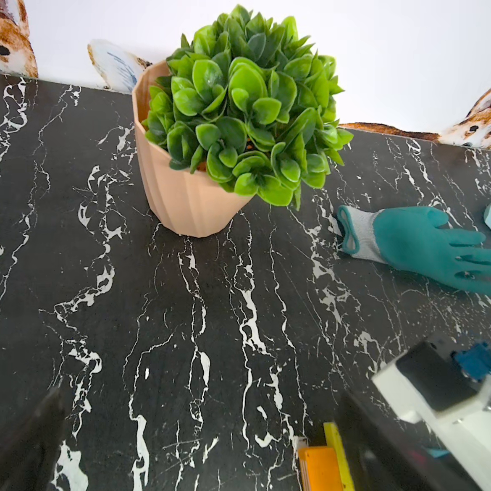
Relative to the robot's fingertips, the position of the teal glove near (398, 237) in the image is higher.
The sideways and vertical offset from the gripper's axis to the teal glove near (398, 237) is 24.3 cm right and 6.1 cm down.
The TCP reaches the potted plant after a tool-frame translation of 2.2 cm right, 6.8 cm up and 12.4 cm forward.
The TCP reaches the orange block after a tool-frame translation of 9.8 cm right, 16.7 cm down and 6.7 cm forward.
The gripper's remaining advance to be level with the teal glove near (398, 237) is 25.5 cm.
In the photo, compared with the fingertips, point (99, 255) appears higher.
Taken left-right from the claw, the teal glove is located 24.3 cm right.
